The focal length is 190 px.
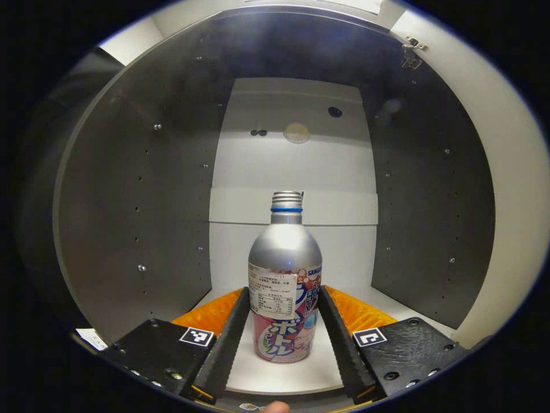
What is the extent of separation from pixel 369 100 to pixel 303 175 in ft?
0.941

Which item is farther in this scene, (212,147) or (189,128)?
(212,147)

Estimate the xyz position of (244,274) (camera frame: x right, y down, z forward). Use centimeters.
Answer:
(-6.5, 15.9, 35.2)

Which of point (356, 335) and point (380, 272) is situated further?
point (380, 272)

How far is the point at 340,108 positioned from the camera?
0.386 m

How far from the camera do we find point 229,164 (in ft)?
1.217

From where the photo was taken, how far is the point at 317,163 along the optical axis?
372mm

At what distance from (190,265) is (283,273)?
0.702 ft

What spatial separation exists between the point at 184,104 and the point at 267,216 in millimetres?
272

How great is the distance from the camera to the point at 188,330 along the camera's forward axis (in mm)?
67

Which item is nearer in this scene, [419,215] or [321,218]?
[419,215]

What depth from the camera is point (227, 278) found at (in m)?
0.351

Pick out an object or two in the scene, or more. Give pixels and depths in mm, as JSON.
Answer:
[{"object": "cabinet", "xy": [136, 189], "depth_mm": 141}]

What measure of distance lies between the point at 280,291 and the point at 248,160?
0.319 m

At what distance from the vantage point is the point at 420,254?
20.3cm

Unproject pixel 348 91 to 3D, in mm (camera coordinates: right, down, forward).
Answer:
(201, -375, 394)

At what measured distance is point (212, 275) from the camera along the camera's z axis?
35.1 cm

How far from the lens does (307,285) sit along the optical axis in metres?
0.116
